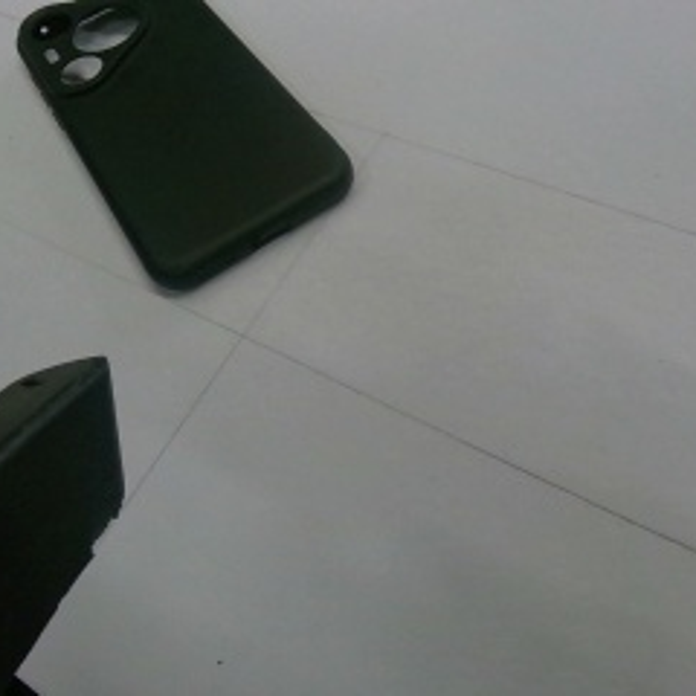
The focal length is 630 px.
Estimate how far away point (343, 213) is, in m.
0.217
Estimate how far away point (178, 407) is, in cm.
19.2
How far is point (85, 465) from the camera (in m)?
0.083
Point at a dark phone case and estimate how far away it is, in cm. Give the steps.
Pixel: (216, 166)
Edges: (88, 165), (260, 63)
Size in pixels = √((260 − 88)² + (165 − 63)²) = 200 px
Real size ≈ 7.6 cm
Distance from the camera = focal length × real size ÷ size in pixels = 630 × 7.6 ÷ 200 = 23.9 cm
